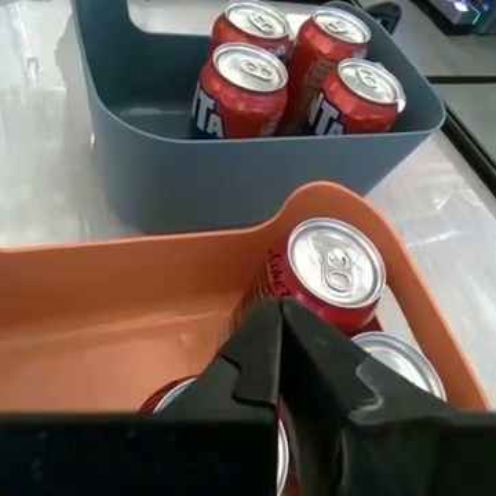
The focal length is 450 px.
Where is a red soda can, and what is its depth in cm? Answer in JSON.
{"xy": [239, 102], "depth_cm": 30.2}
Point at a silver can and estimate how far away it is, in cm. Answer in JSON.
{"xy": [389, 349], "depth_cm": 21.3}
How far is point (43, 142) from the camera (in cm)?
39.2
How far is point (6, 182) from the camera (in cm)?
36.0
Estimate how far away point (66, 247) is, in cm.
24.9
